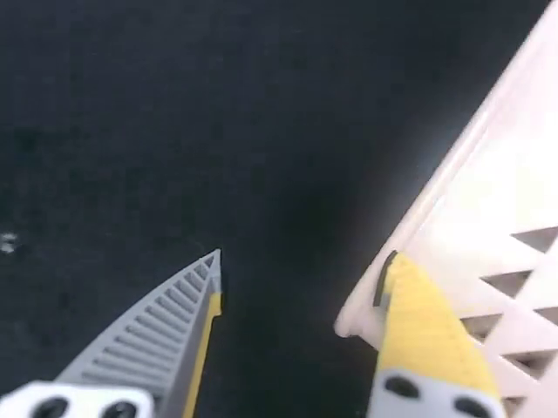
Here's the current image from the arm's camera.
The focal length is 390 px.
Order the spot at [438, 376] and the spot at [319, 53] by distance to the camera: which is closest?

The spot at [438, 376], it seems.

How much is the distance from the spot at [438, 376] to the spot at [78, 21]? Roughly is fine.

Close to 16 cm.

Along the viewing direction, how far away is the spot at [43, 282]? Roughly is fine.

The camera is 16 cm from the spot at [43, 282].

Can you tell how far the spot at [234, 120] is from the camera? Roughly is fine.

15 cm, roughly.

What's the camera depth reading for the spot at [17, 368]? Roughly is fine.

Estimated at 17 cm.

